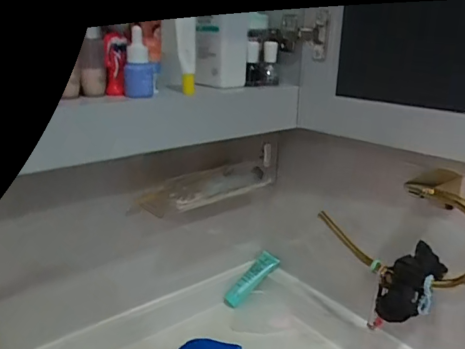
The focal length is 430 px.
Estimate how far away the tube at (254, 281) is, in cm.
80.1
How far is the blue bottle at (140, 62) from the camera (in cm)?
49.6
